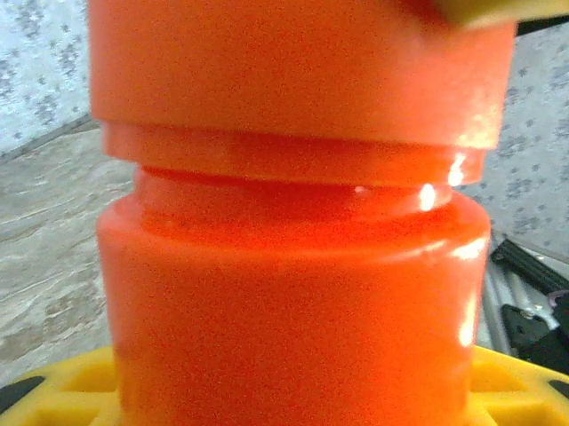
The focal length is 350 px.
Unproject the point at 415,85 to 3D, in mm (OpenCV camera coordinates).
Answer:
(16, -16, 44)

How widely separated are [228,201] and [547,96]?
67.8 cm

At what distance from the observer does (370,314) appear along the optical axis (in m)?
0.047

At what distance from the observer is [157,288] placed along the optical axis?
0.159ft

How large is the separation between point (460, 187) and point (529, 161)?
0.386 ft

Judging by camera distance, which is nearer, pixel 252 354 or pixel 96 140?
pixel 252 354

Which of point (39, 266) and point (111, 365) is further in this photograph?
point (39, 266)

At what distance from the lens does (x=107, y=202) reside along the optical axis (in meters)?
0.469

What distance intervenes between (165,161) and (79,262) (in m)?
0.407

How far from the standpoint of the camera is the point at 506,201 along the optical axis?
2.162 ft

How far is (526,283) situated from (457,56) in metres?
0.675

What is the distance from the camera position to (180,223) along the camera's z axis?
0.167 ft

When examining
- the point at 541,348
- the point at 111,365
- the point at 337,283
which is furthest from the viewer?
the point at 541,348

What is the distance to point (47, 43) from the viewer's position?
0.495m

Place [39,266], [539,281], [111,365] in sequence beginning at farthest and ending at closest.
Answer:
[539,281] > [39,266] > [111,365]

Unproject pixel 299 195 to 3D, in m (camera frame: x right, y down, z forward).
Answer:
(0.001, -0.002, 0.048)

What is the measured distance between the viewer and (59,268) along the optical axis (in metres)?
0.376

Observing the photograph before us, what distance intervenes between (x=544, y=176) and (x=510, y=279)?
197mm

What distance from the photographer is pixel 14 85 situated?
0.470m

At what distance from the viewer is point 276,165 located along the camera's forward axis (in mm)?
47

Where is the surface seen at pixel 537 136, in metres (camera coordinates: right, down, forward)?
(0.420, -0.131, 0.583)

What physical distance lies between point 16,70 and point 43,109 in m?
0.073

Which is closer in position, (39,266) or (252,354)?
(252,354)
